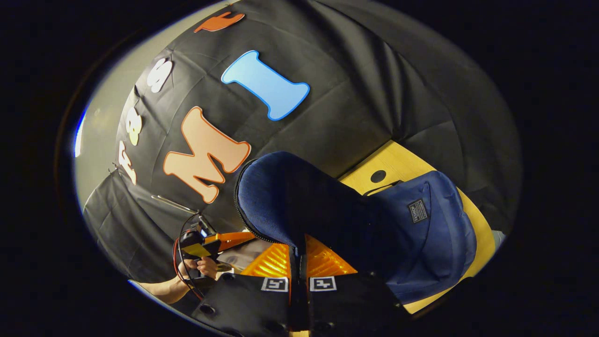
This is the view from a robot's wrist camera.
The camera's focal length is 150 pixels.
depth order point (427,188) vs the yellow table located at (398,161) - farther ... the yellow table located at (398,161)
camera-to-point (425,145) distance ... 403 millimeters
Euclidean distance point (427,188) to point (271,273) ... 313 millimeters
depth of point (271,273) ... 78 millimeters
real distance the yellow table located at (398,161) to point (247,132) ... 483 millimeters
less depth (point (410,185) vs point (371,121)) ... point (410,185)
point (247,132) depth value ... 440 millimeters
